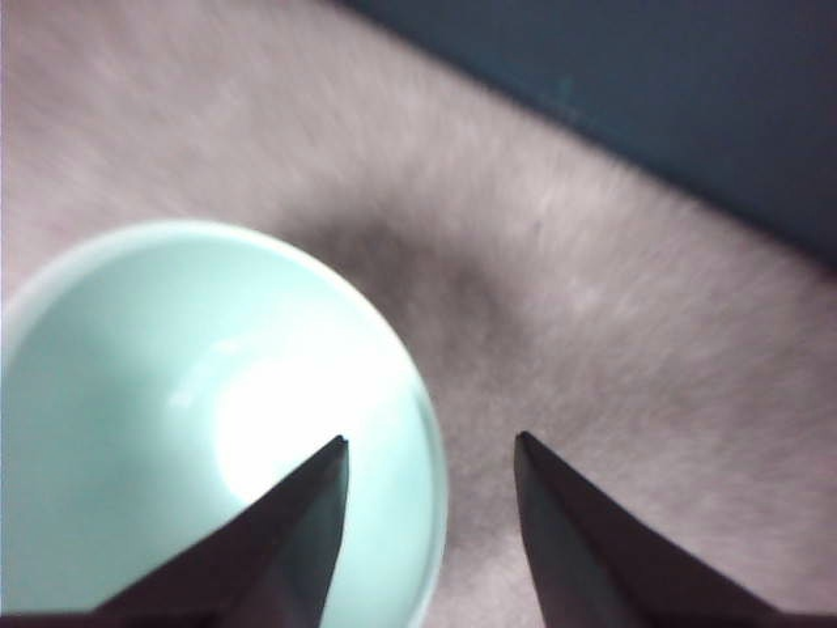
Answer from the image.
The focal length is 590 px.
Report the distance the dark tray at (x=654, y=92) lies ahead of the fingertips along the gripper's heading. 0.075m from the fingertips.
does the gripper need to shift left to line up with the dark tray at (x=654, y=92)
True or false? False.
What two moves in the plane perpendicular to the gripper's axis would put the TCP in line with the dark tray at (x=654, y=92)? Shift 0.063m right and 0.070m up.
